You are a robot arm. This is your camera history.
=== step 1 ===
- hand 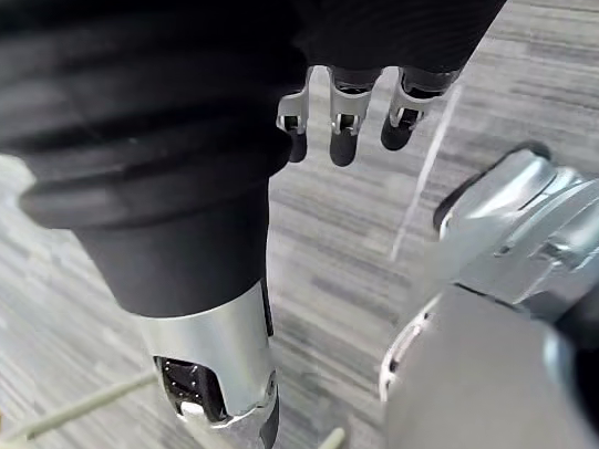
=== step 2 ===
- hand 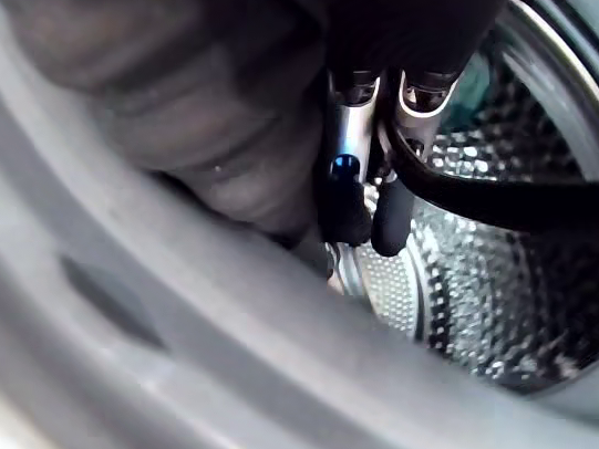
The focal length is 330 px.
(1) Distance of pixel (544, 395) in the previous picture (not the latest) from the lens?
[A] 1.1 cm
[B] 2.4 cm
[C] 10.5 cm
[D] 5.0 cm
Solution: C
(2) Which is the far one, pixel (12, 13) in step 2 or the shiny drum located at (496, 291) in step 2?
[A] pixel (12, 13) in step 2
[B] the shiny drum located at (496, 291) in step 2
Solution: B
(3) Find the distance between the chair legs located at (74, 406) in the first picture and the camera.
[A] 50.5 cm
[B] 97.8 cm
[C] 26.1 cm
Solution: A
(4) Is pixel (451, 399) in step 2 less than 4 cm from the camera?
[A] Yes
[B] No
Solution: B
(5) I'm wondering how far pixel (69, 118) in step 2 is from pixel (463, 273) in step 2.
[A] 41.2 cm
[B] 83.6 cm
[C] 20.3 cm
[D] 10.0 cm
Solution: A
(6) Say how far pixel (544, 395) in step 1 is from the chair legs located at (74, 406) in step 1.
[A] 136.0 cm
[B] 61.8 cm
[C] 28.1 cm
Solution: B
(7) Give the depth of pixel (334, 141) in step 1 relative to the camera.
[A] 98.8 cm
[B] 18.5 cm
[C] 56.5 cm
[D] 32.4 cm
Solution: B
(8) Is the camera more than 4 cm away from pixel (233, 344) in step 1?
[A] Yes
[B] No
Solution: A
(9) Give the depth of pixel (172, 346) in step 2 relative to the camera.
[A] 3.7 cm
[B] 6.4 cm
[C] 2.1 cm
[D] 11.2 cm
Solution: D
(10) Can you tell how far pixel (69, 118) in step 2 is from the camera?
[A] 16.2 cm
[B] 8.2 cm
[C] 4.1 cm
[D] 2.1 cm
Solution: A
